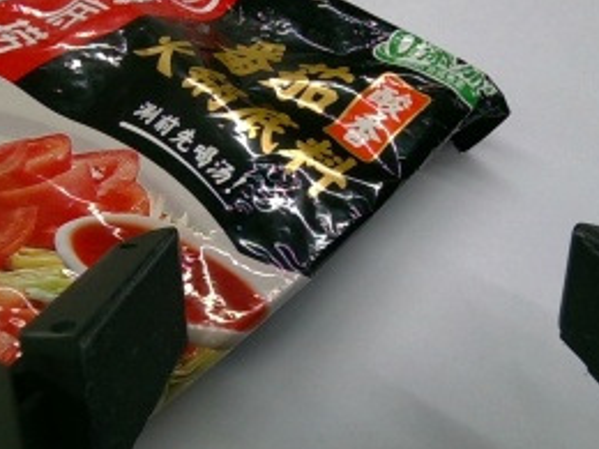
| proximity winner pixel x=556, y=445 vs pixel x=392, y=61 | Pixel x=556, y=445. |
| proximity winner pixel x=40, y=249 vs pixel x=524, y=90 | Pixel x=40, y=249. |
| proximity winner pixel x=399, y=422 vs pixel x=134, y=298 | Pixel x=134, y=298. |
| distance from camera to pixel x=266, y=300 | 11.0 cm. |
